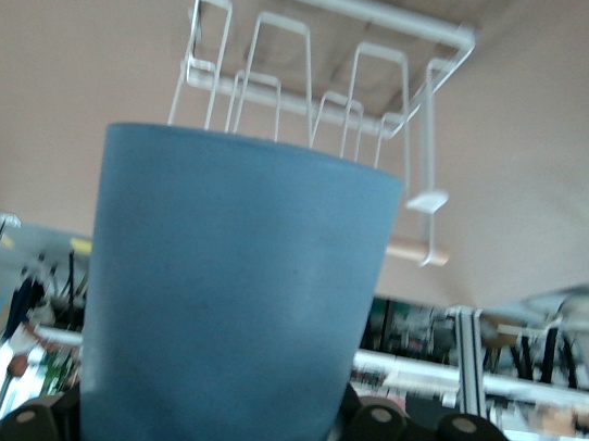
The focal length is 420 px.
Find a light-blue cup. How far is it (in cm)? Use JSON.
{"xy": [239, 247], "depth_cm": 8.1}
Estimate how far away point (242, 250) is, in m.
0.081
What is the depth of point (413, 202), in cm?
29.0
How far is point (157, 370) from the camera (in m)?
0.088
